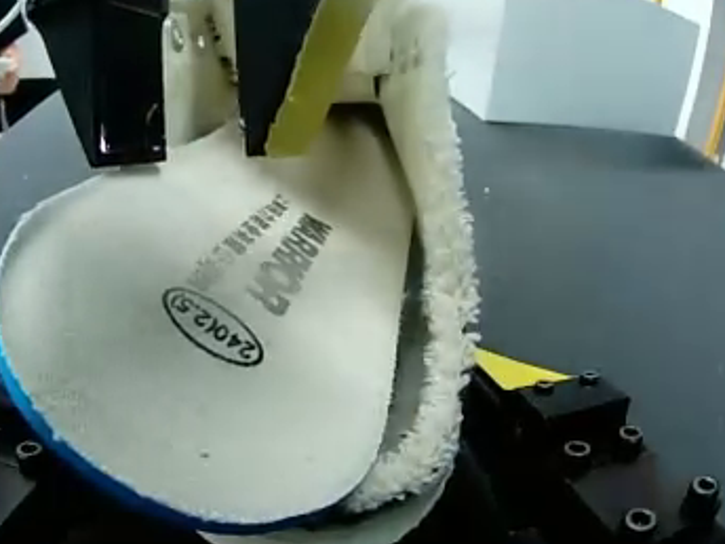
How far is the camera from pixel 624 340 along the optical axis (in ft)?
0.515

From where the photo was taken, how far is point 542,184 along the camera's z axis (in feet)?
0.855

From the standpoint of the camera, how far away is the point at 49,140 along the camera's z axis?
0.234 metres

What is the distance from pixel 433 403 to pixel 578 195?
229 millimetres

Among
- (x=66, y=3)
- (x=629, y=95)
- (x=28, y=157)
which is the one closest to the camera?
(x=66, y=3)

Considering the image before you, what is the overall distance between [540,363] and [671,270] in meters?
0.121

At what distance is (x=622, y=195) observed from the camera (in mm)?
267

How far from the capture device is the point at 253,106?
0.064 metres

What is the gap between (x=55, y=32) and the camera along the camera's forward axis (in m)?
0.065

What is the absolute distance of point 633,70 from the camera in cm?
34.9

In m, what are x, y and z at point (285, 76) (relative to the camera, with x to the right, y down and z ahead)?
(-0.011, -0.029, 0.062)

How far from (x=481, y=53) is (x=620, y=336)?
0.878 ft

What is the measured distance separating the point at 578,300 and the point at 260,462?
160mm

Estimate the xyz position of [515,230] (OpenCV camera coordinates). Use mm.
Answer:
(77, -18, 214)

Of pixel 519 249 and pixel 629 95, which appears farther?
pixel 629 95

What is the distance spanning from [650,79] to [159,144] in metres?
0.474

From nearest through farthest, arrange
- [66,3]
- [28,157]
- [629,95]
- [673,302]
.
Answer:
[66,3] < [673,302] < [28,157] < [629,95]

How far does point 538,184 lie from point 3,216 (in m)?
0.302

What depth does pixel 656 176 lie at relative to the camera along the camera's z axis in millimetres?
307

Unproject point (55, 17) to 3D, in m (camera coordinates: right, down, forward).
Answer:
(-0.062, -0.050, 0.063)

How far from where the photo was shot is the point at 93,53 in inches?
2.59

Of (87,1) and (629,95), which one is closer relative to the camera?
(87,1)

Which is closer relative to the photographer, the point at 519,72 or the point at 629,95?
the point at 519,72
